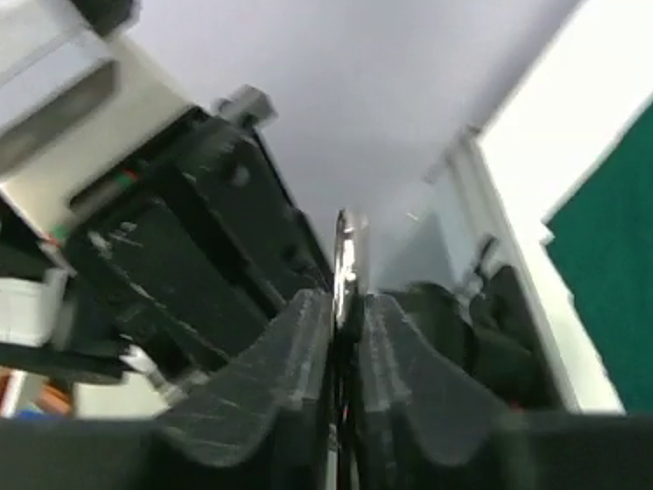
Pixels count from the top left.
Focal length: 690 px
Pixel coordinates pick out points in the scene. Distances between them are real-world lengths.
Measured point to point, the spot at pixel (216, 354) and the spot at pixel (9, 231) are 14.0 cm apart.
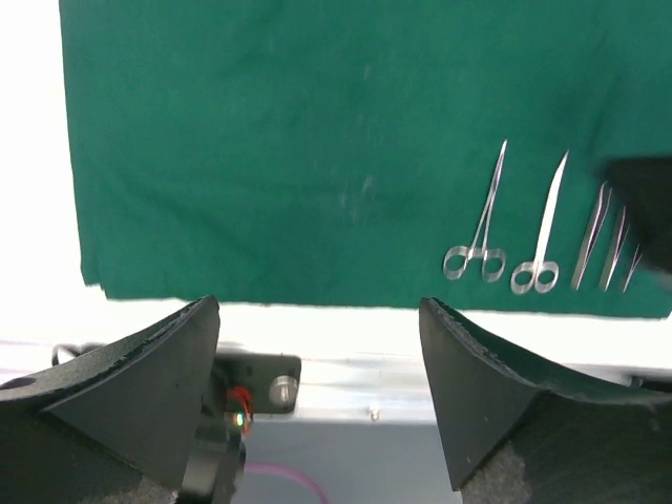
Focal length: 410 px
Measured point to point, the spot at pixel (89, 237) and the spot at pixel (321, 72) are 22.2 cm apart.
